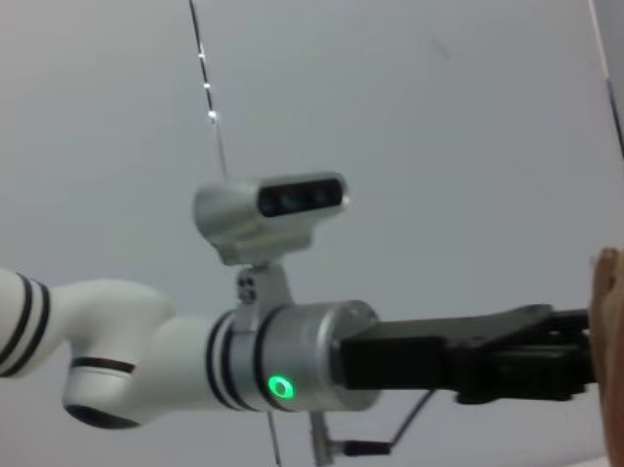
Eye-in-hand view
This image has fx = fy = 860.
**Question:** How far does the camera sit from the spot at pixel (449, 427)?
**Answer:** ~84.9 cm

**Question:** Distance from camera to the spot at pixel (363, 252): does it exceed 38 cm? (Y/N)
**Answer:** Y

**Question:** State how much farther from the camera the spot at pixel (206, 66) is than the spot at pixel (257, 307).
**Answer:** ~35.7 cm

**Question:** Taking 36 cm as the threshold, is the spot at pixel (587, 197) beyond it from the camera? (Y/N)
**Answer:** Y

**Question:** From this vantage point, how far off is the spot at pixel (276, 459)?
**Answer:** ~81.0 cm

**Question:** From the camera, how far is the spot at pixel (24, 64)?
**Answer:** ~78.8 cm

